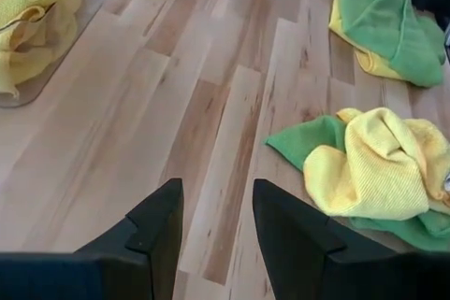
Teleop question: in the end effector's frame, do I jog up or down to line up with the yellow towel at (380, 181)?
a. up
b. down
b
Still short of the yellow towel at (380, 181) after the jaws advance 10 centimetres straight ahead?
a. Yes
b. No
a
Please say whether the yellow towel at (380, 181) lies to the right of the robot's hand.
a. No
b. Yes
b
